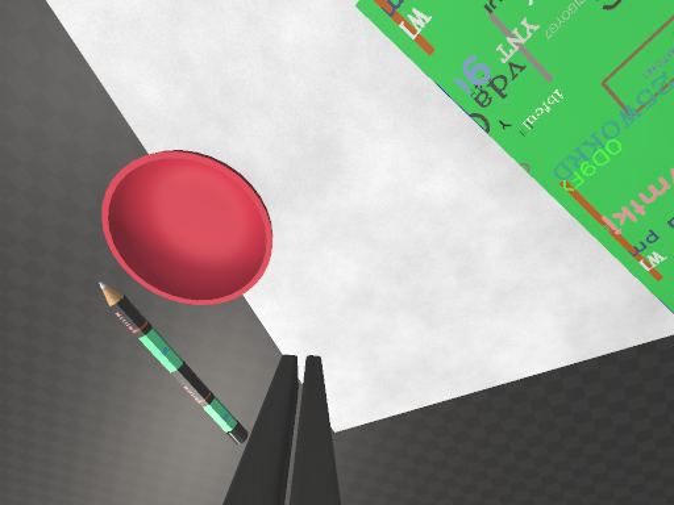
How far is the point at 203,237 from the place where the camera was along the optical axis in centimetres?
23.9

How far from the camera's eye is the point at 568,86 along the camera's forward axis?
0.553 ft

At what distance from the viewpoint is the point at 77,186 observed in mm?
232

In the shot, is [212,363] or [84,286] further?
[212,363]

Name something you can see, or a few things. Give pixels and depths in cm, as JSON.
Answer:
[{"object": "pencil", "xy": [174, 363], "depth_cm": 27.7}, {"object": "bowl", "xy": [187, 226], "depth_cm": 23.6}]

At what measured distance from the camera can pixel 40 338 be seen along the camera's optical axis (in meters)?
0.283

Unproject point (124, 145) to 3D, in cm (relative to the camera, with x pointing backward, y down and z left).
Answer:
(-22.1, -5.3, 10.5)

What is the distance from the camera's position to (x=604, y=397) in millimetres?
289

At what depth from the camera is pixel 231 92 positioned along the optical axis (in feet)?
0.679

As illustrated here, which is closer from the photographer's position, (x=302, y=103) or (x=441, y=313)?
(x=302, y=103)

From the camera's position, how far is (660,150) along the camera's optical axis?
17.9cm

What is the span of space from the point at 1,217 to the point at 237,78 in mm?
154

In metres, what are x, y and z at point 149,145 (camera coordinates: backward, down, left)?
(-0.220, -0.053, 0.092)

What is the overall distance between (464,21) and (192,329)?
0.219 meters

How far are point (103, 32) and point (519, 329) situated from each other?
26.3cm

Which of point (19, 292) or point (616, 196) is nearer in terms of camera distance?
point (616, 196)

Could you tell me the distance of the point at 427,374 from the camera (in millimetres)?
285

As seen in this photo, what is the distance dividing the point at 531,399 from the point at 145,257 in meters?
0.252
